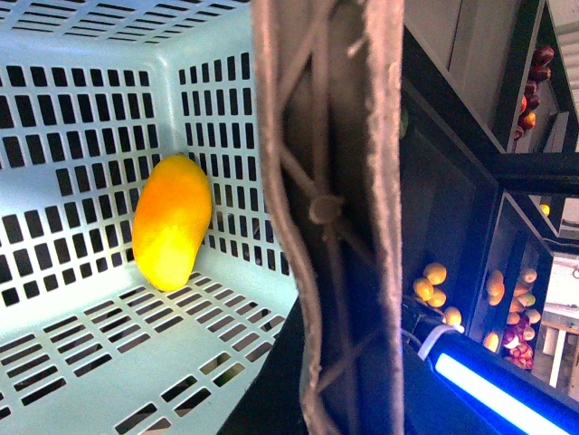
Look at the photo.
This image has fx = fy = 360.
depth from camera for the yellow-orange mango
About 28.5 centimetres

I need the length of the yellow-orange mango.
About 10.8 centimetres

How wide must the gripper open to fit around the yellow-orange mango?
About 5.9 centimetres

